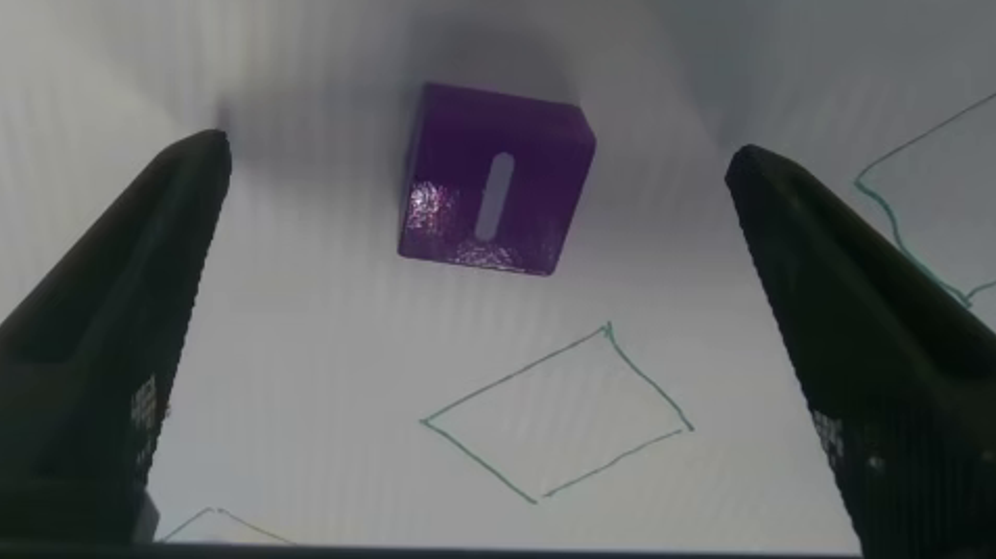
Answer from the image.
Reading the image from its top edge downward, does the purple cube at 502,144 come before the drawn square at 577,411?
yes

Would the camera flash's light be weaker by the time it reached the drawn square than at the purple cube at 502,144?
yes

